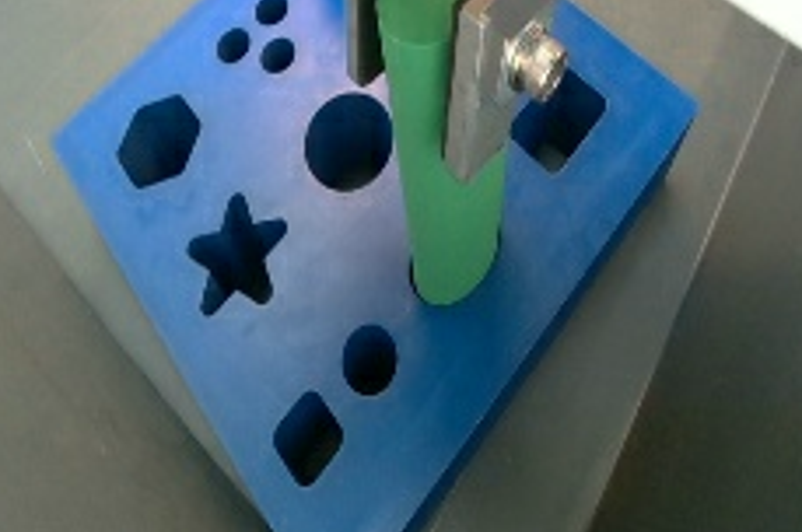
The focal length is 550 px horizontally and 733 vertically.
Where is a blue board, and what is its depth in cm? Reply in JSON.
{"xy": [344, 400], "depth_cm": 21.9}
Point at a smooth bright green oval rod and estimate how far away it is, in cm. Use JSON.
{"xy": [453, 225], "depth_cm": 18.2}
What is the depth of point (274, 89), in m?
0.282
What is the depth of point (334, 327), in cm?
23.1
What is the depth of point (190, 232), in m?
0.255
